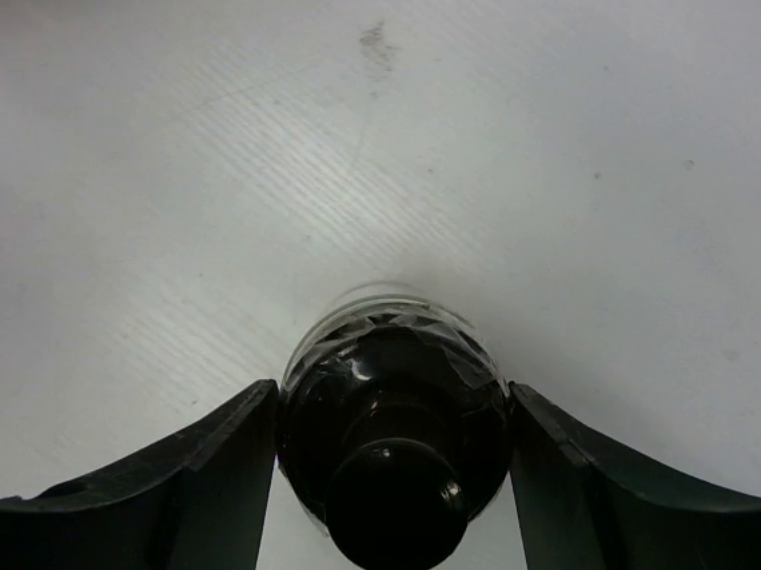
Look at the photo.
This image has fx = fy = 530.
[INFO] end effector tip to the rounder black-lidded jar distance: 54 mm.
